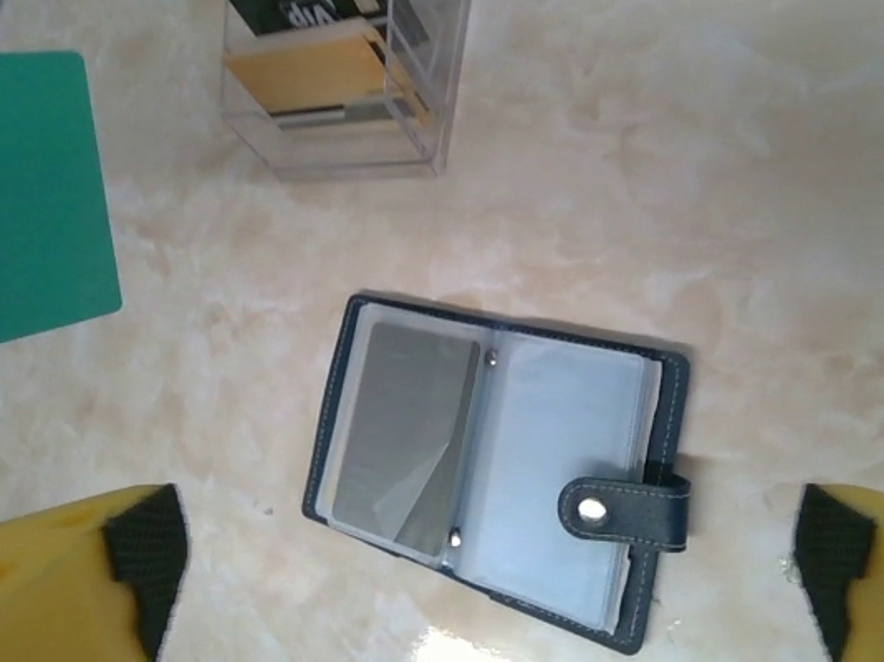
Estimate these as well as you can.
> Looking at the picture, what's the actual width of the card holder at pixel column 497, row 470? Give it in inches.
About 4.1 in across.
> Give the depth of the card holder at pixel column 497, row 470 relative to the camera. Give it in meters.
That's 0.250 m.
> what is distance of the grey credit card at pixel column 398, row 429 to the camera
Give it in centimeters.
The depth is 27.0 cm.
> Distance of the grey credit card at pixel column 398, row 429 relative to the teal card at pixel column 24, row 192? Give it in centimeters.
~15.7 cm
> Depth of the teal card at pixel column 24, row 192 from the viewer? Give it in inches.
The depth is 6.7 in.
